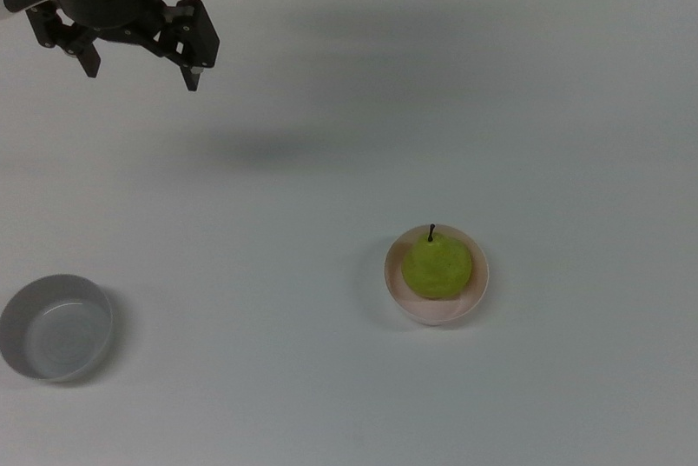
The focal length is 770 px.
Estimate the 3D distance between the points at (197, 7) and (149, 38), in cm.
4.9
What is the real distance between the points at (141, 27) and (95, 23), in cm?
4.8
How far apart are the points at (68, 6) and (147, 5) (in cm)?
5.8
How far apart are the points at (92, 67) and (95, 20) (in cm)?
12.9
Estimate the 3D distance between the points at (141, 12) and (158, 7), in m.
0.028
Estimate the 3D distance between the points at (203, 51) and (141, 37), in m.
0.050
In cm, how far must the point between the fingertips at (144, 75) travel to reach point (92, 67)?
4.6
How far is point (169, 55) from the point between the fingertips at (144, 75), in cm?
6.9
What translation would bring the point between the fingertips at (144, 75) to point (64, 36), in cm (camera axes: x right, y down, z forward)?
-5.4, -2.3, -4.9
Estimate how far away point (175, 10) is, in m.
0.630
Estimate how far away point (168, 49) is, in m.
0.658
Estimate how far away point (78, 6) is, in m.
0.580
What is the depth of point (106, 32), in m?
0.649
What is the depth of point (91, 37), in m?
0.649
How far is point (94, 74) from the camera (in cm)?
71.6
